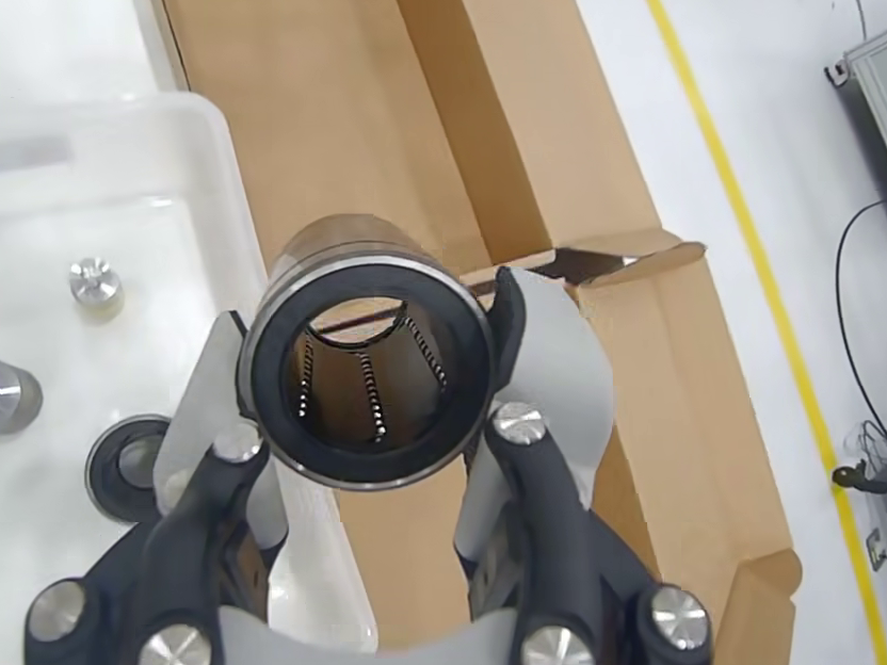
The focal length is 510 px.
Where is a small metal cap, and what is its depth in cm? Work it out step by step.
Location: (92, 286)
Endpoints: (86, 257), (102, 306)
Span in the image = sqrt((102 - 86)^2 + (306 - 257)^2) = 52 px
Physical span ≈ 2.7 cm
Depth = focal length * physical span / span in the image = 510 * 2.7 / 52 = 26.5 cm
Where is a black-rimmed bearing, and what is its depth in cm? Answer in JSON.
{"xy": [128, 463], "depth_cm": 24.5}
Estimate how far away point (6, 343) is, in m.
0.288
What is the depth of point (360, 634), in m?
0.239
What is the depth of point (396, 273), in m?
0.097
